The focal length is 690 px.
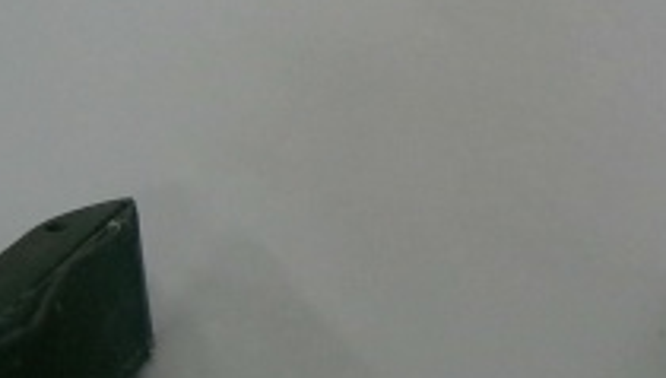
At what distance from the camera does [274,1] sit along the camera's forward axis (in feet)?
0.430

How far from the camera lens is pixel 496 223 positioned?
0.106 m

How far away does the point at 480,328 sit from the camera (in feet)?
0.326

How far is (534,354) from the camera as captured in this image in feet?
0.318

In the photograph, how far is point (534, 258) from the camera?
103 millimetres

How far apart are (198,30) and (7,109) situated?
3.5 centimetres

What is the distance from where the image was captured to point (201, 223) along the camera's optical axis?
0.112 meters

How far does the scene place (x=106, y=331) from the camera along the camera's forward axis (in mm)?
78

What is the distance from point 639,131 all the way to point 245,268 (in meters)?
0.068

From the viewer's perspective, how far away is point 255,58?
0.125 m

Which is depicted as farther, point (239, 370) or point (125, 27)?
point (125, 27)

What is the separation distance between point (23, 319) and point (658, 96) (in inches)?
3.98

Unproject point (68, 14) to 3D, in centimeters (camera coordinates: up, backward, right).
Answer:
(3.3, -13.4, -4.9)

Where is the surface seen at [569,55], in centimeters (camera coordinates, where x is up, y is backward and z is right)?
(2.4, -12.0, 4.2)

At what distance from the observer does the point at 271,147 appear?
4.60 inches

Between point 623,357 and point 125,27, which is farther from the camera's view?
point 125,27

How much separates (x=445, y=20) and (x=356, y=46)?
17 mm

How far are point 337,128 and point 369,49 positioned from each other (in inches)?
0.69

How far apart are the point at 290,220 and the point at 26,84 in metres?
0.055

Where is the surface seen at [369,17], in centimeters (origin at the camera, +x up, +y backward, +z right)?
(3.2, -12.7, 0.7)

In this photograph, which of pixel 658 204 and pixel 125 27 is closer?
pixel 658 204
